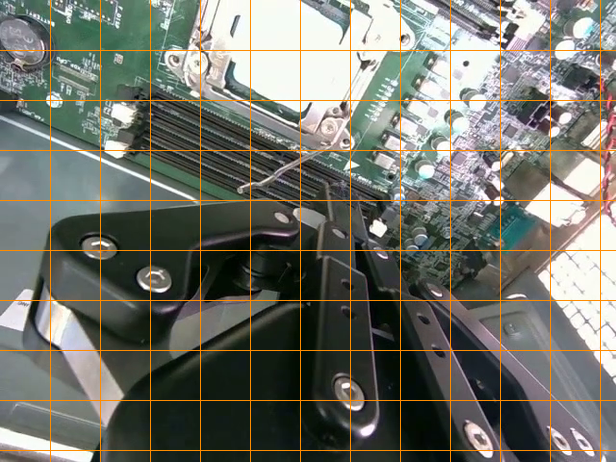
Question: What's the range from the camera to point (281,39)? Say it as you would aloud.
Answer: seven inches

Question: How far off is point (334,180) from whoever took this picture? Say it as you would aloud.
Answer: eight inches

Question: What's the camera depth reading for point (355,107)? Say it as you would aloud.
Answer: seven inches

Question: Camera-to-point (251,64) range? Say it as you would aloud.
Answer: seven inches

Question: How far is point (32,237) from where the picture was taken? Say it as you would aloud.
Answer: six inches

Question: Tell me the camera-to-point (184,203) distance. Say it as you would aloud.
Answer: eight inches

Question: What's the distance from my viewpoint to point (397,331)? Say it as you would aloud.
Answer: four inches

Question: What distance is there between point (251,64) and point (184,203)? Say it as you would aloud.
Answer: three inches

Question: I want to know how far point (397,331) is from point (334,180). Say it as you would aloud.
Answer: five inches

